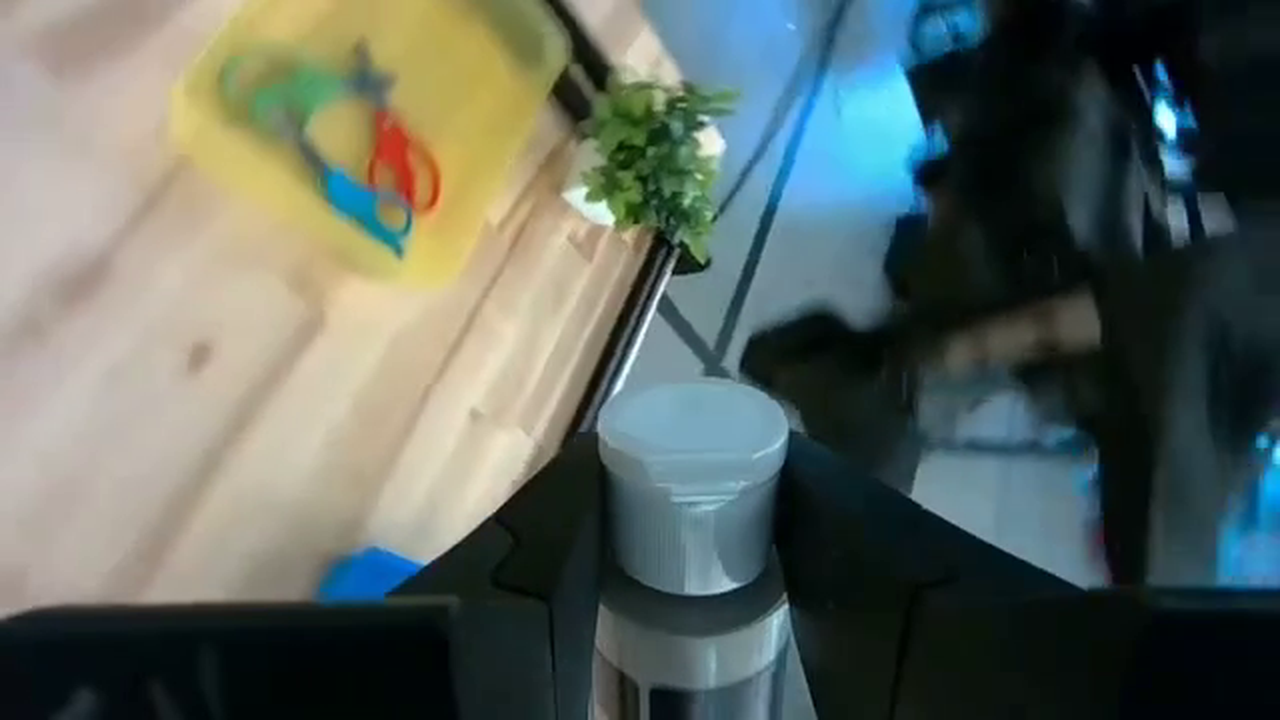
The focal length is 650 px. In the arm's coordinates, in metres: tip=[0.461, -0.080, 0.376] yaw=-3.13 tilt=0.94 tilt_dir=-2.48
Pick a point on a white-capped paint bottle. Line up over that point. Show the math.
White-capped paint bottle: at (689, 499)
Spot straight below the gripper: (152, 457)
Gap right in the picture ≈ -0.017 m, after correcting for the viewing angle (in raw pixels, the point is right of the landing spot)
Gap up in the picture ≈ -0.004 m
Picture right, in the arm's axes = (cos(yaw), sin(yaw)) = (cos(-3.13), sin(-3.13)) = (-1.000, -0.012)
Picture up, in the arm's axes = (-sin(yaw), cos(yaw)) = (0.012, -1.000)
Move = gap right × picture right + gap up × picture up = -0.017 × (-1.000, -0.012) + (-0.004) × (0.012, -1.000) = (0.017, 0.004) m
New position = tip + move = (0.461, -0.080) + (0.017, 0.004) = (0.478, -0.076) m
Length of the move = √(0.017² + 0.004²) = 0.017 m
Already lined up (within 0.02 m)? 0.017 < 0.02, so yes
